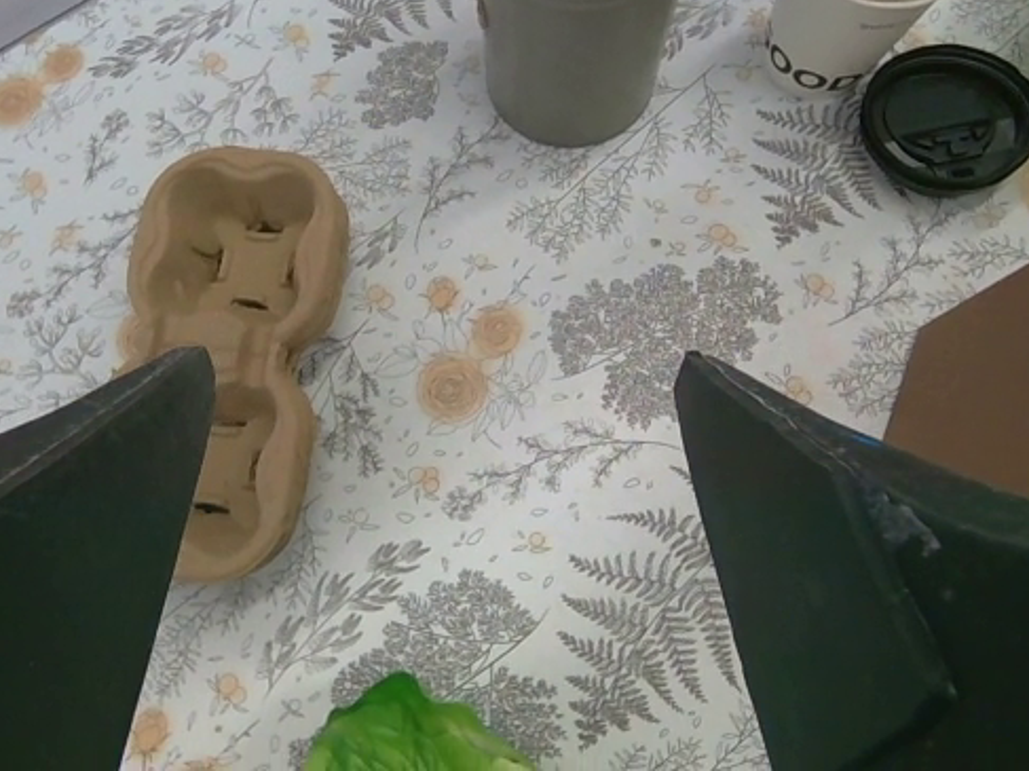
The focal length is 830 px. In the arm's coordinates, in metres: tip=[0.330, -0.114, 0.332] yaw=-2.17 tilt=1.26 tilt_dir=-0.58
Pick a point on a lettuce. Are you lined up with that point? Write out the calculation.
Lettuce: at (396, 729)
Where the gripper would land if lowered vertically: (491, 524)
Error right in the picture ≈ -0.040 m
Error up in the picture ≈ -0.090 m
Picture right, in the arm's axes = (cos(yaw), sin(yaw)) = (cos(-2.17), sin(-2.17)) = (-0.564, -0.826)
Picture up, in the arm's axes = (-sin(yaw), cos(yaw)) = (0.826, -0.564)
Move = error right * picture right + error up * picture up = -0.040 * (-0.564, -0.826) + (-0.090) * (0.826, -0.564) = (-0.052, 0.084) m
Goal = tip + move = (0.330, -0.114) + (-0.052, 0.084) = (0.278, -0.030) m
Distance to move = sqrt((-0.052)^2 + 0.084^2) = 0.099 m
Lined up (within 0.02 m)? 0.099 >= 0.02, so no
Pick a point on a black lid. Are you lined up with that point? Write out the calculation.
Black lid: at (949, 117)
Where the gripper would land if lowered vertically: (491, 524)
Error right in the picture ≈ 0.268 m
Error up in the picture ≈ 0.222 m
Picture right, in the arm's axes = (cos(yaw), sin(yaw)) = (cos(-2.17), sin(-2.17)) = (-0.564, -0.826)
Picture up, in the arm's axes = (-sin(yaw), cos(yaw)) = (0.826, -0.564)
Move = error right * picture right + error up * picture up = 0.268 * (-0.564, -0.826) + 0.222 * (0.826, -0.564) = (0.032, -0.347) m
Goal = tip + move = (0.330, -0.114) + (0.032, -0.347) = (0.362, -0.461) m
Distance to move = sqrt(0.032^2 + (-0.347)^2) = 0.348 m
Lined up (within 0.02 m)? 0.348 >= 0.02, so no
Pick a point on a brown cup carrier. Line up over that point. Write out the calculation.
Brown cup carrier: at (237, 269)
Where the gripper would land if lowered vertically: (491, 524)
Error right in the picture ≈ -0.138 m
Error up in the picture ≈ 0.133 m
Picture right, in the arm's axes = (cos(yaw), sin(yaw)) = (cos(-2.17), sin(-2.17)) = (-0.564, -0.826)
Picture up, in the arm's axes = (-sin(yaw), cos(yaw)) = (0.826, -0.564)
Move = error right * picture right + error up * picture up = -0.138 * (-0.564, -0.826) + 0.133 * (0.826, -0.564) = (0.188, 0.039) m
Goal = tip + move = (0.330, -0.114) + (0.188, 0.039) = (0.518, -0.075) m
Distance to move = sqrt(0.188^2 + 0.039^2) = 0.192 m
Lined up before the move (within 0.02 m)? 0.192 >= 0.02, so no
